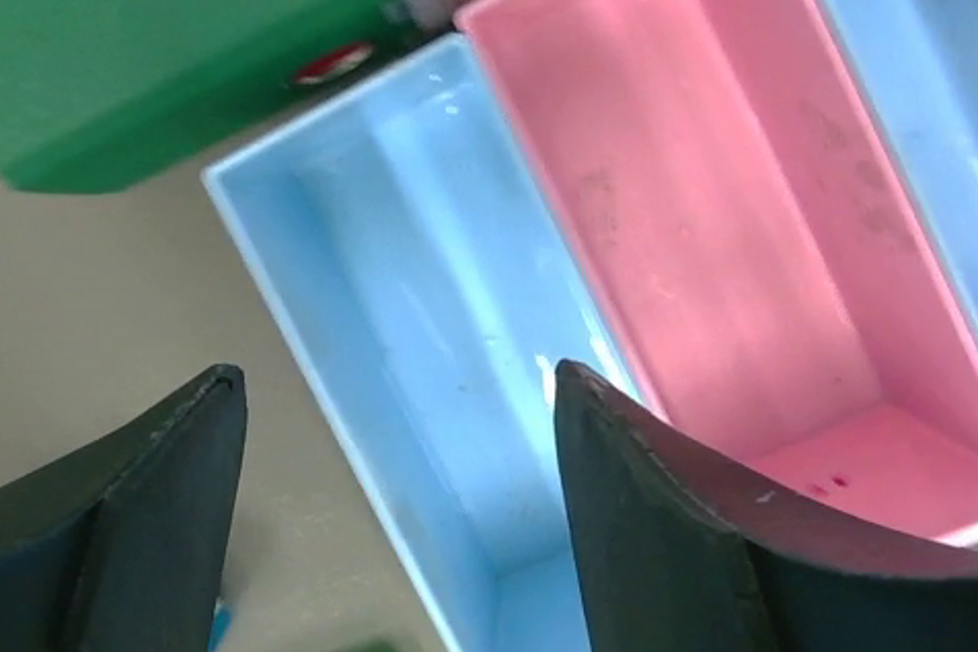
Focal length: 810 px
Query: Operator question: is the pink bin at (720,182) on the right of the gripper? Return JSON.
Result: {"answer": true}
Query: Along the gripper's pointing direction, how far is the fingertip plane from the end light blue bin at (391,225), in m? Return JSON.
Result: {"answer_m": 0.102}
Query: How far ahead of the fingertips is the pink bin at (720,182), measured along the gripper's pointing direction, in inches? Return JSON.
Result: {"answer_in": 4.1}
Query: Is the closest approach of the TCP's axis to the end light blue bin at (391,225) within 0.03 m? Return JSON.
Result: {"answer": false}
